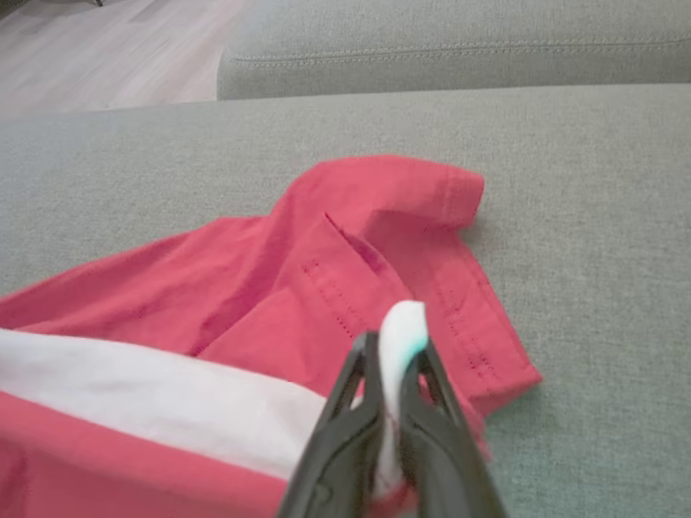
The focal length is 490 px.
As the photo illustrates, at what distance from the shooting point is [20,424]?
151 mm

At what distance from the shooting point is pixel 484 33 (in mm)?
482

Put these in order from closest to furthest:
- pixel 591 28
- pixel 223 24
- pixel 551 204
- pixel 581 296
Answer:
pixel 581 296 < pixel 551 204 < pixel 591 28 < pixel 223 24

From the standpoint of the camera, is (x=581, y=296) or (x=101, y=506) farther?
(x=581, y=296)

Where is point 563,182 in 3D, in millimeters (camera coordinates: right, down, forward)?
(114, -40, 253)

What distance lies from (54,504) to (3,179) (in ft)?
1.052

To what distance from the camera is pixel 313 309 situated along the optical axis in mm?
179

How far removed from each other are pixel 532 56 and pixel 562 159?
247 mm

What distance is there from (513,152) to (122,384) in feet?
0.763

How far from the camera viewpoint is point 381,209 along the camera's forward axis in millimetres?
200

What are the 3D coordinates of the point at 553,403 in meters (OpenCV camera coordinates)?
(0.076, 0.053, 0.171)

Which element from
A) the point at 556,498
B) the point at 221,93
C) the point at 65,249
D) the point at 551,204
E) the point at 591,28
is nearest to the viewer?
the point at 556,498

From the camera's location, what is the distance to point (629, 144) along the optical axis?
0.880ft

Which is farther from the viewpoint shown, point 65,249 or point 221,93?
point 221,93

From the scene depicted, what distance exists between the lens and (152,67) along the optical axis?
150.8 centimetres

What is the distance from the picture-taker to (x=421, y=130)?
0.320 m

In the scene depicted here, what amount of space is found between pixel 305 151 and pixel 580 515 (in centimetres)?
25.8

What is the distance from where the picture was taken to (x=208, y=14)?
170.9cm

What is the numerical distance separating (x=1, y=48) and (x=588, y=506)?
7.801 feet

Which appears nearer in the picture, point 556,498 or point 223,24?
point 556,498

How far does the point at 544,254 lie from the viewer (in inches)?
8.67

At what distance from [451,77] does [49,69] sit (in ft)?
5.352

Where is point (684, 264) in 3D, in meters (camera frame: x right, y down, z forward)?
(0.146, 0.002, 0.200)
